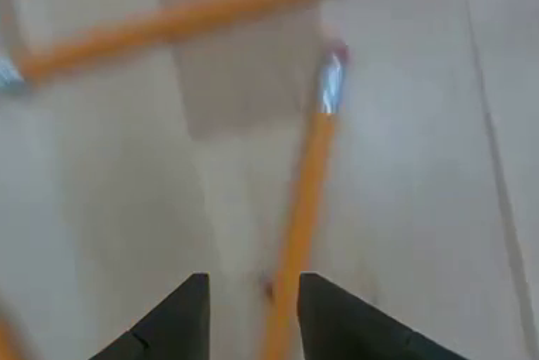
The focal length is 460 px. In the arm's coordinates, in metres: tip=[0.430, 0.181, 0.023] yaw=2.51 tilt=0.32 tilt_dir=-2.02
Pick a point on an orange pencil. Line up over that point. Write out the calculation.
Orange pencil: pixel (312, 174)
Spot straight below the gripper: (255, 268)
Gap right in the picture ≈ 0.017 m
Gap up in the picture ≈ 0.029 m
Picture right, in the arm's axes = (cos(yaw), sin(yaw)) = (cos(2.51), sin(2.51)) = (-0.807, 0.590)
Picture up, in the arm's axes = (-sin(yaw), cos(yaw)) = (-0.590, -0.807)
Move = gap right * picture right + gap up * picture up = 0.017 * (-0.807, 0.590) + 0.029 * (-0.590, -0.807) = (-0.031, -0.013) m
New position = tip + move = (0.430, 0.181) + (-0.031, -0.013) = (0.399, 0.168) m
Length of the move = sqrt((-0.031)^2 + (-0.013)^2) = 0.034 m
Lined up already (within 0.02 m)? 0.034 >= 0.02, so no
